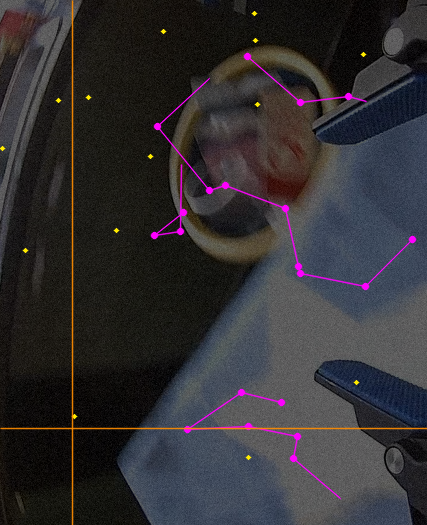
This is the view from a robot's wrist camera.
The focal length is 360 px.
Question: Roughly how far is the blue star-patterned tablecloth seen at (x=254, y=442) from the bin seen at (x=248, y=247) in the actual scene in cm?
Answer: 18.5 cm

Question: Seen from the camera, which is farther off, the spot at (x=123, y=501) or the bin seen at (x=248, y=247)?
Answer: The spot at (x=123, y=501)

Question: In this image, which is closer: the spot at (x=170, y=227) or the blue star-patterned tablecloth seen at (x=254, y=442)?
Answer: The blue star-patterned tablecloth seen at (x=254, y=442)

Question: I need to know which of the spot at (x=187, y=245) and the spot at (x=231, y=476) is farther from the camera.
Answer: The spot at (x=187, y=245)

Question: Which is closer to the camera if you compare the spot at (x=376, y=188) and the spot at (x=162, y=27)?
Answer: The spot at (x=376, y=188)

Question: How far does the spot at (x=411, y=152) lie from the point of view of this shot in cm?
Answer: 20.1 cm

